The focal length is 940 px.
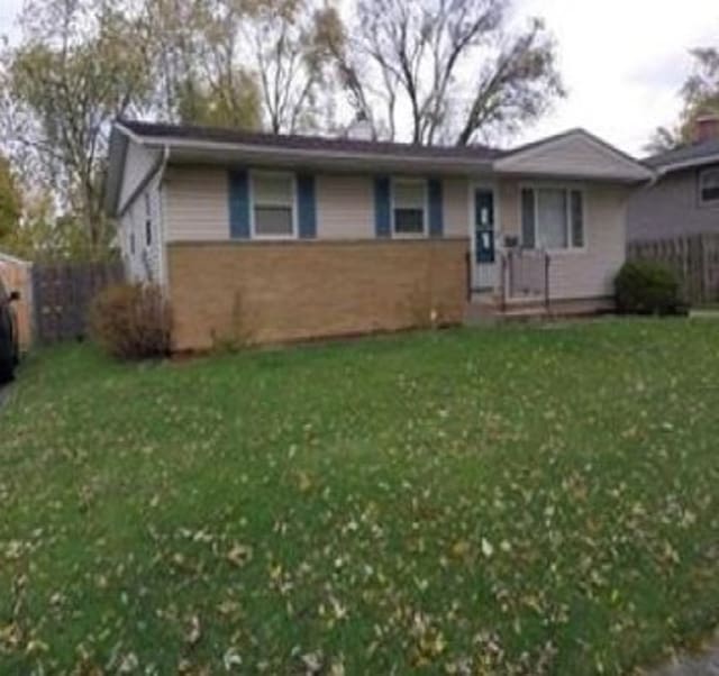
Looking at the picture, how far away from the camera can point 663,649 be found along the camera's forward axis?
451 cm

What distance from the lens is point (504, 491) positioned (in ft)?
20.5

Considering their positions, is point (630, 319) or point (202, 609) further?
point (630, 319)

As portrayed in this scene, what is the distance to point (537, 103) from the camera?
44.9 metres

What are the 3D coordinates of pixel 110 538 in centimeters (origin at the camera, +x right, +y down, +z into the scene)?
(-150, 121, 566)

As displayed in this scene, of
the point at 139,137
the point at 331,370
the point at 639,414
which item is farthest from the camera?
the point at 139,137

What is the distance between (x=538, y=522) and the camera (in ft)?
18.8

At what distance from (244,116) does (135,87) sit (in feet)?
20.4

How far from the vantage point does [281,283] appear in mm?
15508

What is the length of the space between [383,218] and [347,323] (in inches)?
86.6

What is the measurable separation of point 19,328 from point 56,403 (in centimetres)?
1084

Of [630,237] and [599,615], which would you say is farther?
[630,237]

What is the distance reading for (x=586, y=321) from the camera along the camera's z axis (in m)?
17.3

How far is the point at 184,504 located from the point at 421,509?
1.56 metres

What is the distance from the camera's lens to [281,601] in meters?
4.70

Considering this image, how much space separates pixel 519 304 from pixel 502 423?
413 inches

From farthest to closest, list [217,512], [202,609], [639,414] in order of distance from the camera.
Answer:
[639,414] → [217,512] → [202,609]

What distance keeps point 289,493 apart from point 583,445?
253cm

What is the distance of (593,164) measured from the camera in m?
19.7

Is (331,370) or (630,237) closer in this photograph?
(331,370)

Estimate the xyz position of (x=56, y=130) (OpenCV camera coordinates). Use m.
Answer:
(-10.65, -7.29, 33.06)

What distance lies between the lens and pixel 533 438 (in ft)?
24.9

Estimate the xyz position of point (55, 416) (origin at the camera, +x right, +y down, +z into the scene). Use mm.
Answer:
(-3306, 849, 10227)
